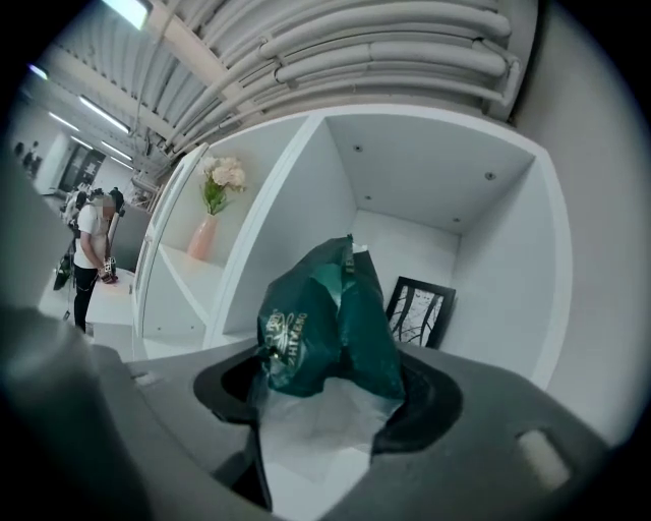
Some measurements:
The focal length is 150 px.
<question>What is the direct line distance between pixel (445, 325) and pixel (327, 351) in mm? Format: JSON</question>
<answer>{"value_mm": 254}</answer>
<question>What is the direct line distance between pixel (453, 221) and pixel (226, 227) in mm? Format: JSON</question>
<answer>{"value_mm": 588}</answer>
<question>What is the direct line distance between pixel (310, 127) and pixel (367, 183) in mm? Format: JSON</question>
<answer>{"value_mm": 149}</answer>
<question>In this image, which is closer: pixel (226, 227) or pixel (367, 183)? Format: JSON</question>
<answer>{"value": "pixel (367, 183)"}</answer>
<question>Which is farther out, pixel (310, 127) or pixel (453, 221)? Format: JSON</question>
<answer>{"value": "pixel (453, 221)"}</answer>
